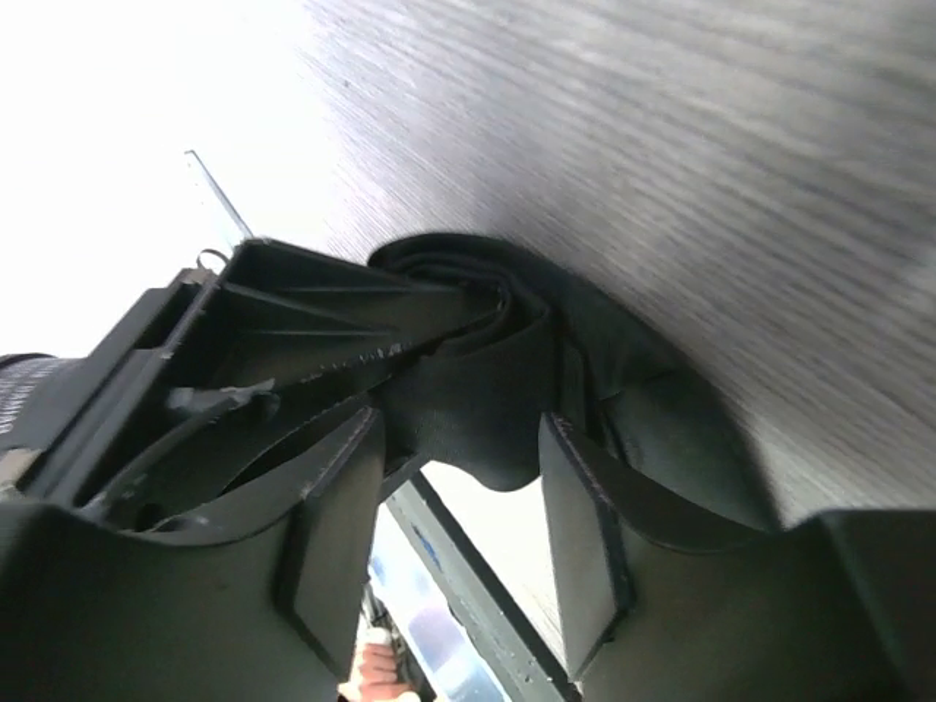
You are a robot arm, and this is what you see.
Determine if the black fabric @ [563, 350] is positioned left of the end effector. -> no
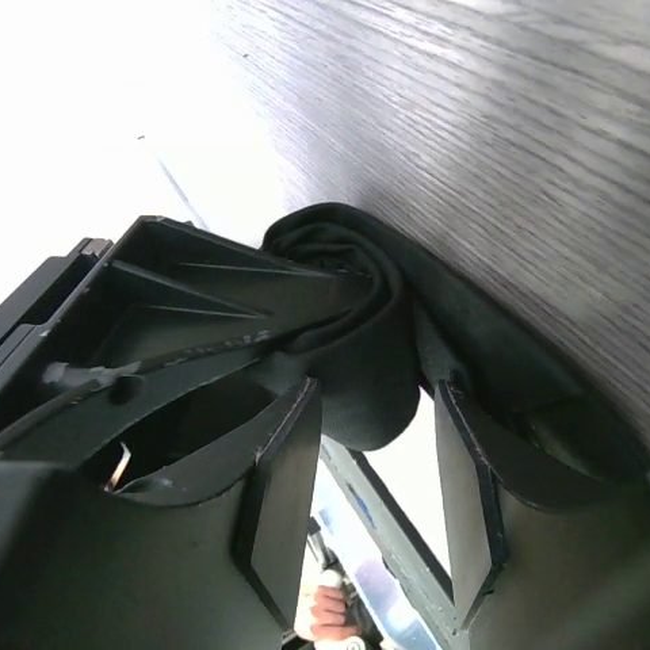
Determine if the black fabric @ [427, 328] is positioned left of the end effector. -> no
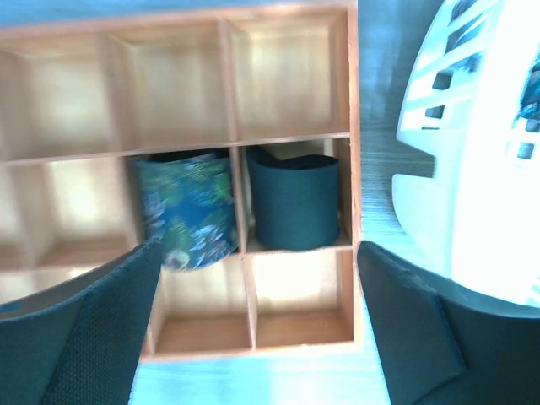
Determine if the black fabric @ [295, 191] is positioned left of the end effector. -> no
